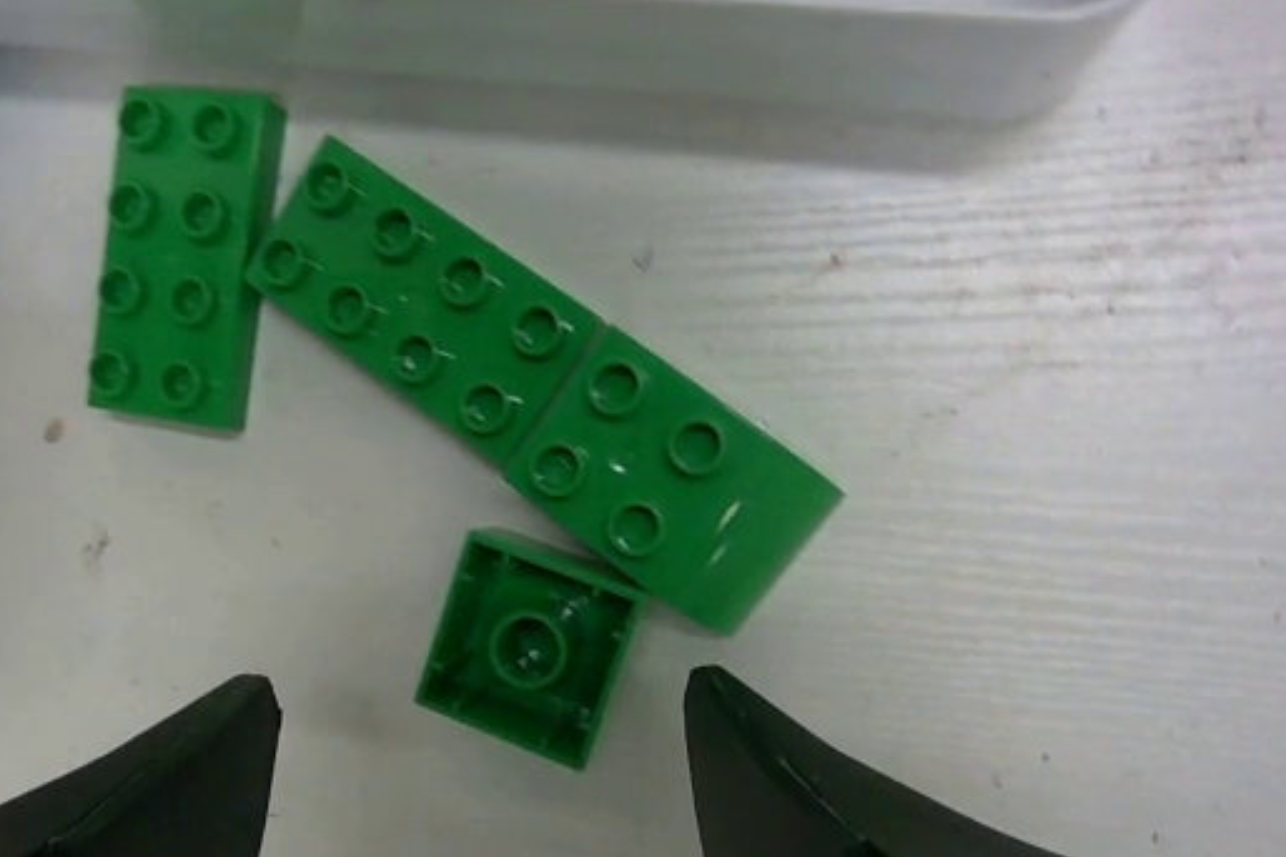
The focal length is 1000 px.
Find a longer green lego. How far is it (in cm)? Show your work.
Pixel: (372, 266)
Endpoints: (368, 372), (465, 229)
Size in the image = √((465 - 368)² + (372 - 229)²) = 173 px
Actual size ≈ 3.1 cm
Distance = focal length × actual size / size in the image = 1000 × 3.1 / 173 = 17.9 cm
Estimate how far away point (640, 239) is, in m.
0.176
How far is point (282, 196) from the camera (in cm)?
19.4
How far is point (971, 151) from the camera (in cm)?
16.1
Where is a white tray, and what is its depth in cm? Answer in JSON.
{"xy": [968, 36], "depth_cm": 13.6}
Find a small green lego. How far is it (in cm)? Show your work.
Pixel: (540, 620)
Endpoints: (496, 735), (563, 551)
Size in the image = √((563 - 496)² + (735 - 551)²) = 196 px
Actual size ≈ 3.3 cm
Distance = focal length × actual size / size in the image = 1000 × 3.3 / 196 = 16.8 cm
